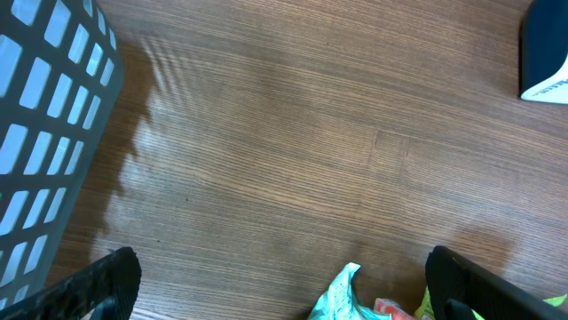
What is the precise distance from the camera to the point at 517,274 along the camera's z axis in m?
0.304

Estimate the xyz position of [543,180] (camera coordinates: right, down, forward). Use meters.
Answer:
(0.288, 0.021, 0.318)

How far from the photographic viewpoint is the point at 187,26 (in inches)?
11.32

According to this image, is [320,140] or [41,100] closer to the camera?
[41,100]

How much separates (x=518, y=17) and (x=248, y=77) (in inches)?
12.78

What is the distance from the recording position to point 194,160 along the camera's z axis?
27.6cm

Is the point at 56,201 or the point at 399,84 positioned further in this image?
the point at 399,84

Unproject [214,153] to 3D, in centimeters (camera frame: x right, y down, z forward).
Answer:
(-6.8, -0.7, 27.8)

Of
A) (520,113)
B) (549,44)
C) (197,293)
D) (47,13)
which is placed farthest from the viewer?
(520,113)

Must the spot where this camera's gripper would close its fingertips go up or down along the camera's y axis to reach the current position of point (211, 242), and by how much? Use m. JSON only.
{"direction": "down", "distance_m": 0.042}

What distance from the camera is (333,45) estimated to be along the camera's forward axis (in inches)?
11.95

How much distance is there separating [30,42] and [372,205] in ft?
0.930

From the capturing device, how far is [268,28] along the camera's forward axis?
0.297 metres

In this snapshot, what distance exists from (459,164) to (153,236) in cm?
31.8

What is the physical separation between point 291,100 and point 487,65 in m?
0.230

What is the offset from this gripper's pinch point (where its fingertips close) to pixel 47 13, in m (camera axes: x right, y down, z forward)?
(-0.127, -0.113, 0.058)

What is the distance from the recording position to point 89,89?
8.46 inches

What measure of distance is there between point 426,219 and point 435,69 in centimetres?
16.3

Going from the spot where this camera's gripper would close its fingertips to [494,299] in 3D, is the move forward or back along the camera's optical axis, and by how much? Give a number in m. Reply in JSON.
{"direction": "back", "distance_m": 0.031}

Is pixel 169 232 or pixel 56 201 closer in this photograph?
pixel 56 201

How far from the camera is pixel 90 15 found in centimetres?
19.0

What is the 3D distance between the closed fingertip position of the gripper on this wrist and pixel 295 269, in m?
0.195

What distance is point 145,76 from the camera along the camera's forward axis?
278mm

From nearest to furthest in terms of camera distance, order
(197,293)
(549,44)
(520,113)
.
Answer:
(197,293) < (549,44) < (520,113)

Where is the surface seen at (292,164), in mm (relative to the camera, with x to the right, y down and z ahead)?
(7, 4, 286)

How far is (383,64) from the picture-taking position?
1.012 ft

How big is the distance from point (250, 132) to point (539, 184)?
323mm
